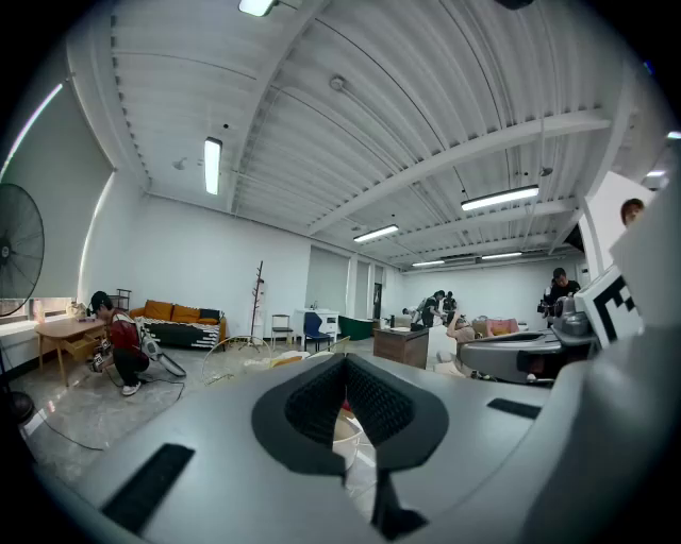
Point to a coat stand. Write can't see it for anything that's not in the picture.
(x=255, y=303)
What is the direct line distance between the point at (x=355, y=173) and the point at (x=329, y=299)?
3.32 m
